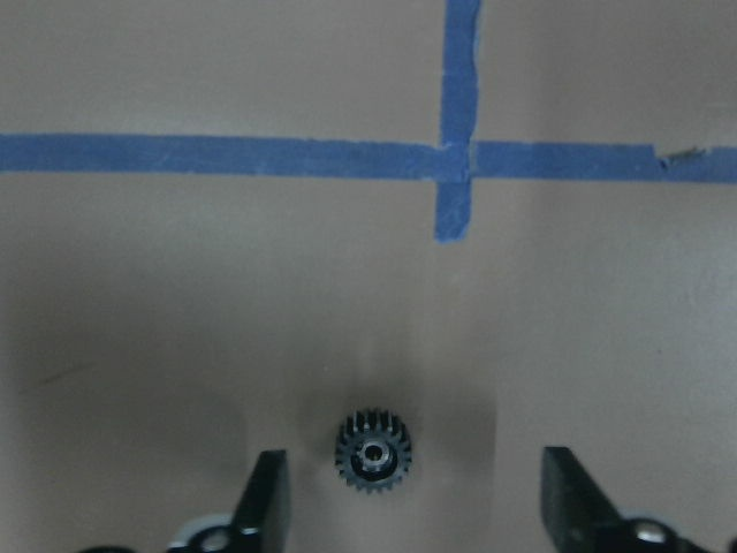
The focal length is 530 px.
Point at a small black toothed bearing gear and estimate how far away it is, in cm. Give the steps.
Location: (372, 442)
Edges: (373, 409), (373, 490)
Apparent size = 490 - 409 = 81 px
Physical size ≈ 2.3 cm
Depth = focal length · physical size / apparent size = 530 · 2.3 / 81 = 15.0 cm
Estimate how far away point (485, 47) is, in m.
0.139
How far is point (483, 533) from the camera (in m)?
0.166
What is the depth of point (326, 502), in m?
0.161
